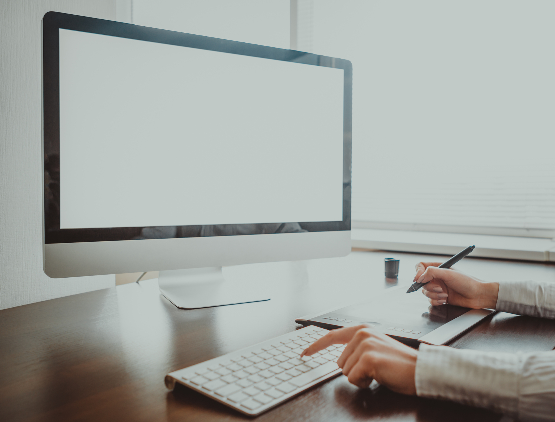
Input: Going by depth from the camera, is the white keyboard the nearer one relative to the graphics tablet?
Output: Yes.
Input: Check: the monitor stand nearer than 2.1 m to camera?
Output: Yes.
Input: What is the depth value of the computer monitor? [m]
Output: From where the picture was taken, the computer monitor is about 0.943 m away.
Input: So how far away from us is the point at <158, 116> in this picture? [m]
Output: The estimated depth of the point at <158, 116> from the camera is 0.922 m.
Input: Farther one, the point at <23, 240> or the point at <110, 141>?
Output: Looking at the point at <23, 240> and the point at <110, 141>, the one further back is the point at <23, 240>.
Input: I want to know how far the point at <15, 274> is from the camera. [m]
Output: The camera is separated from the point at <15, 274> by 1.077 m.
